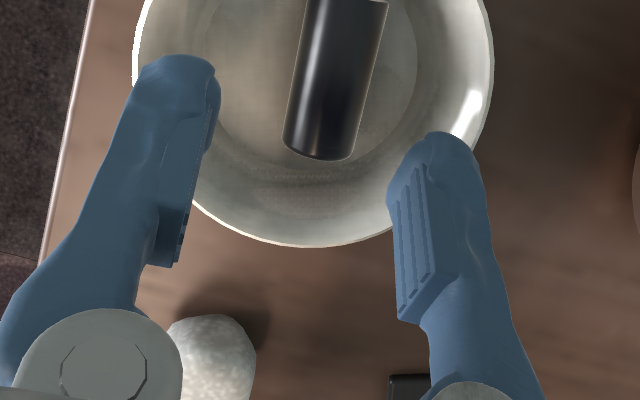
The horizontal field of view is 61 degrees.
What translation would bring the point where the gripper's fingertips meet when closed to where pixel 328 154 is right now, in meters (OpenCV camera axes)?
(0.004, 0.002, 0.015)

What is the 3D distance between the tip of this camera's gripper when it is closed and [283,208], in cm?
3.3

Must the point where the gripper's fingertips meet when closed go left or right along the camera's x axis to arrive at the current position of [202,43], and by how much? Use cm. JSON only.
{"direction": "left", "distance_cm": 2.8}

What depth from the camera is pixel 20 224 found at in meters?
1.012

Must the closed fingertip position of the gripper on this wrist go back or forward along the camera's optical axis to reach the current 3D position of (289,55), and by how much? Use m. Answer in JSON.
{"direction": "forward", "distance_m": 0.024}

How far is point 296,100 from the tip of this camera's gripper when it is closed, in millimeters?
17

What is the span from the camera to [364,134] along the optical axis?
0.157m

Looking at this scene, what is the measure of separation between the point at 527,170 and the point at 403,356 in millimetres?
80

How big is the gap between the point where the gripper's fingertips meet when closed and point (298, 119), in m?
0.015

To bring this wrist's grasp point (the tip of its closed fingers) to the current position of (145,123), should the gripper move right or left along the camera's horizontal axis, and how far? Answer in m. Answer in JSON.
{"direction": "left", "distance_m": 0.029}

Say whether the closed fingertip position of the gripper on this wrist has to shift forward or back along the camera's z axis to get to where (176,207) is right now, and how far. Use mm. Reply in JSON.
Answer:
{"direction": "back", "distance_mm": 37}

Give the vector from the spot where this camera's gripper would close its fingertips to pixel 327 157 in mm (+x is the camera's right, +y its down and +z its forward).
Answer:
(4, 3, 15)

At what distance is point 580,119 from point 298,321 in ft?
0.363

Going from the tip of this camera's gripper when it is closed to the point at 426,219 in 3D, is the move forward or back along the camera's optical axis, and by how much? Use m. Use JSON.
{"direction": "back", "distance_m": 0.018}

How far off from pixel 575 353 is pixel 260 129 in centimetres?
14.5

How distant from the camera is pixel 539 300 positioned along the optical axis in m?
0.192

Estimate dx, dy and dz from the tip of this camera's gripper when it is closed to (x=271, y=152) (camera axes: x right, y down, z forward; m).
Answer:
(-0.012, 0.000, 0.035)

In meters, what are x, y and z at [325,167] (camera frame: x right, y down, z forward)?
(0.002, -0.010, 0.161)

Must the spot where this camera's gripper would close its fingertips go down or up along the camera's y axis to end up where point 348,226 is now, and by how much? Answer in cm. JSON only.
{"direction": "down", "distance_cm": 2.1}

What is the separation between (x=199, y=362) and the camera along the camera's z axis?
161 millimetres
